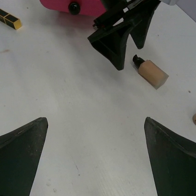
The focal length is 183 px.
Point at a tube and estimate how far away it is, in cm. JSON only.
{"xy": [152, 72], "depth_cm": 43.6}
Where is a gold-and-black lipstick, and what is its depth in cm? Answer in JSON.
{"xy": [8, 18], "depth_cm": 48.9}
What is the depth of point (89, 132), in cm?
37.4
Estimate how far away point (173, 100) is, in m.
0.44
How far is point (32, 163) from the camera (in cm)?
12.2
